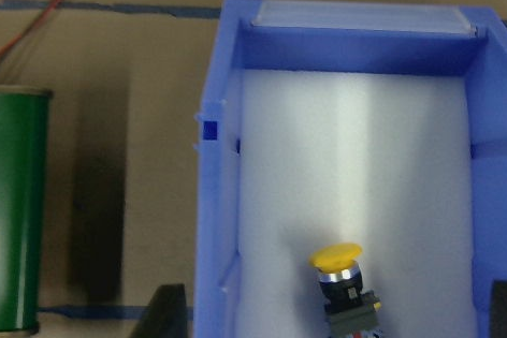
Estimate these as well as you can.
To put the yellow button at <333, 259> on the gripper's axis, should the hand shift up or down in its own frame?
It's down.
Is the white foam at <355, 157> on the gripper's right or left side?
right
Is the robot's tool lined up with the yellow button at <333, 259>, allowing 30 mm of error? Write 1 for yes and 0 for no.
0
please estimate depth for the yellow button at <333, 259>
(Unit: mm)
335 mm from the camera.
